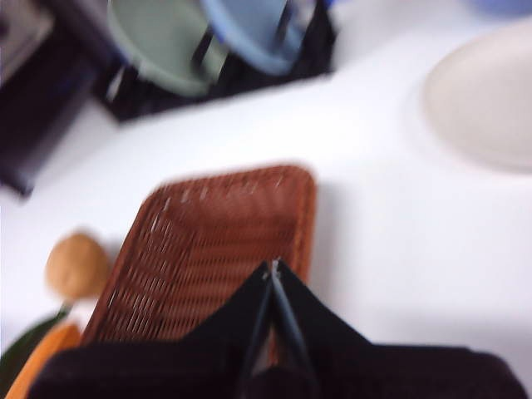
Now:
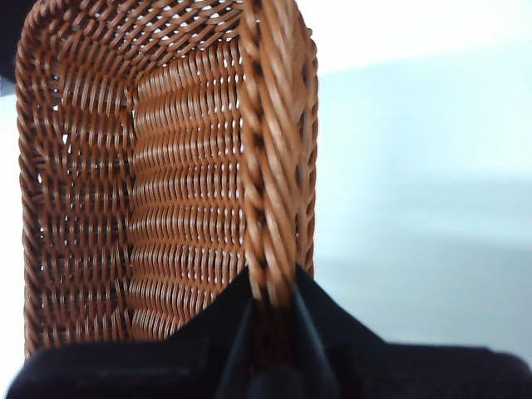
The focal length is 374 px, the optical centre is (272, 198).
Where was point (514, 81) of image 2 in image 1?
[381, 154]
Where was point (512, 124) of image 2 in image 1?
[381, 179]
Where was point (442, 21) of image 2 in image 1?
[335, 122]
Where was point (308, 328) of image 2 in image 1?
on the gripper
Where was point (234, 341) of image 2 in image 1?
on the gripper
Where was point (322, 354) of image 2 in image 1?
on the gripper
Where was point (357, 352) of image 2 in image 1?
on the gripper
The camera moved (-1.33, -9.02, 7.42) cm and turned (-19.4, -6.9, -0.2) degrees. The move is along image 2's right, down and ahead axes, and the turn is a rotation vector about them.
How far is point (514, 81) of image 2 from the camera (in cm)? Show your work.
In image 1: (381, 154)
Lens distortion: small
Without the rotation = (381, 154) rotated by (19.4, 6.9, 0.2) degrees = (448, 9)
Parallax in y = 9 - 81 = -72 px
Pixels from centre = 9 - 198 = -189 px
Depth = (focal length · move down - pixels from centre · move ahead) / parallax = (374 · (-9.02) - (-189) · 7.42) / (-72) = (-3373.48 - (-1402.38)) / (-72) = -1971.1 / (-72) = 27.4 cm
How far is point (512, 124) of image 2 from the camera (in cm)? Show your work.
In image 1: (381, 179)
Lens distortion: small
Without the rotation = (381, 179) rotated by (19.4, 6.9, 0.2) degrees = (444, 41)
Parallax in y = 41 - 124 = -83 px
Pixels from centre = 41 - 198 = -157 px
Depth = (focal length · move down - pixels from centre · move ahead) / parallax = (374 · (-9.02) - (-157) · 7.42) / (-83) = (-3373.48 - (-1164.94)) / (-83) = -2208.54 / (-83) = 26.6 cm
